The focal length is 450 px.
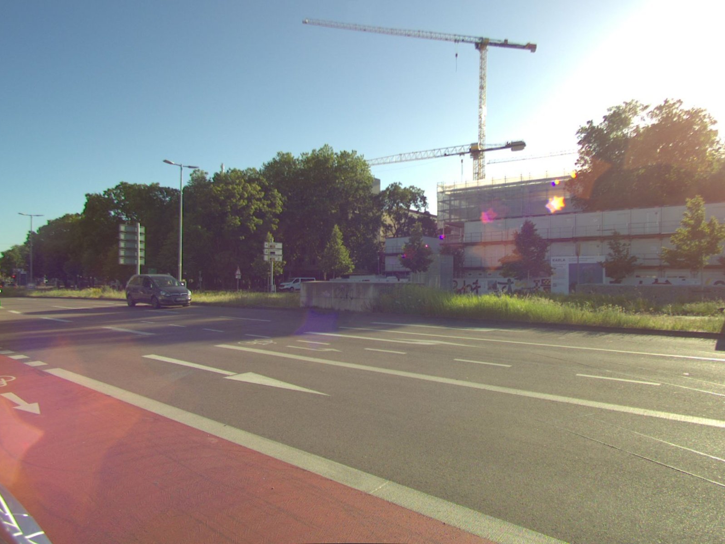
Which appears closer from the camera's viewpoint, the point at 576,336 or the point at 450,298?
the point at 576,336

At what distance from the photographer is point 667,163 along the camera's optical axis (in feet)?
173

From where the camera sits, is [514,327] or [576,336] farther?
[514,327]

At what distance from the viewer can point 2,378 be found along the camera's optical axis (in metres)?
6.90

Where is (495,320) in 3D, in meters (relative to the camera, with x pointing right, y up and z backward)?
(3.86, -1.37, -13.23)

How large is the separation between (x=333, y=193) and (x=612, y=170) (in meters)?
43.0

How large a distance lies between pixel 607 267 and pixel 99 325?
41.2 m

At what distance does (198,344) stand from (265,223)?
5676 cm

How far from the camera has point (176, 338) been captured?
37.5ft

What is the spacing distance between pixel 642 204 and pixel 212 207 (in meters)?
51.4

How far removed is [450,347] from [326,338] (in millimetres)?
3221

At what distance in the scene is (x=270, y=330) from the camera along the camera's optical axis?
1285 centimetres

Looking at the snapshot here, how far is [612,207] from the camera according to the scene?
51955 mm

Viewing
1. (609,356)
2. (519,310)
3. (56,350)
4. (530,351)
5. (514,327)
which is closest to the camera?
(609,356)

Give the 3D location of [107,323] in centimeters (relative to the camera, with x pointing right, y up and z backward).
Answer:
(-874, -173, -1539)

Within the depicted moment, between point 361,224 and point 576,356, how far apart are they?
72293 millimetres

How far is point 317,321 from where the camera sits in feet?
49.1

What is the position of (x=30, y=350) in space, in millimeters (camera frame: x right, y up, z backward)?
(-7201, -1655, -9711)

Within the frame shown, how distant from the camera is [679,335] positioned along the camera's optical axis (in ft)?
33.9

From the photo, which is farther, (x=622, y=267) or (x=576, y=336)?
(x=622, y=267)

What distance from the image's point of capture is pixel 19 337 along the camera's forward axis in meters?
12.0

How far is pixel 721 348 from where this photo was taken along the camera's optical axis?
8.66 meters

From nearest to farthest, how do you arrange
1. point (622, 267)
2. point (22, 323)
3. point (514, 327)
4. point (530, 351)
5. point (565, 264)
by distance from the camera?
point (530, 351), point (514, 327), point (22, 323), point (622, 267), point (565, 264)
